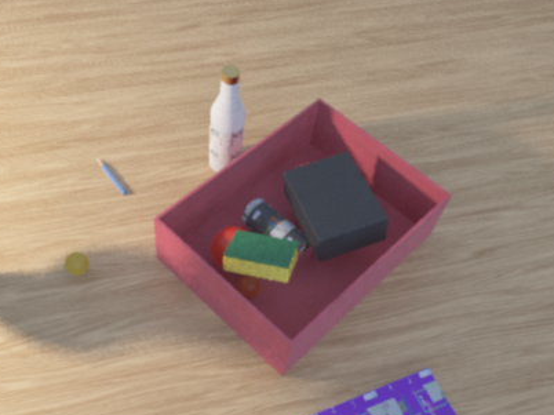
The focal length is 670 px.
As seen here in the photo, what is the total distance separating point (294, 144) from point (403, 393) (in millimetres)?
503

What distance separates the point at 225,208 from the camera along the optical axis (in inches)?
48.46

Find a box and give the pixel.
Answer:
(335, 206)

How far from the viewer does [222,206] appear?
1.218m

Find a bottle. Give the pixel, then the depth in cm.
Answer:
(226, 122), 116.8 cm

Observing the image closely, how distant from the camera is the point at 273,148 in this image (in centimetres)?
122.8

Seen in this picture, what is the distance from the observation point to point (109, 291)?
43.70 inches

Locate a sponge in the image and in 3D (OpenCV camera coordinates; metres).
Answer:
[261,255], at (-0.024, 0.074, 1.030)

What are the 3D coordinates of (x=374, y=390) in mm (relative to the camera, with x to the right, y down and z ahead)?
(151, 285, 1043)

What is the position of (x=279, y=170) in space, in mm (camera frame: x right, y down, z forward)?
(4, -71, 1297)

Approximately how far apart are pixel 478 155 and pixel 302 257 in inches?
18.33

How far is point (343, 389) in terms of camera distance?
41.53 inches

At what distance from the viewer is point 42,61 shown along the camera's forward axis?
1.405 meters

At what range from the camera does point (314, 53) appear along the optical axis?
150.5 cm

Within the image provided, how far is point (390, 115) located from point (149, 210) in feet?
1.784

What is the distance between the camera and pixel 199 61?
145.3 centimetres

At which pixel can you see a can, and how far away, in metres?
[274, 226], 1.157 metres
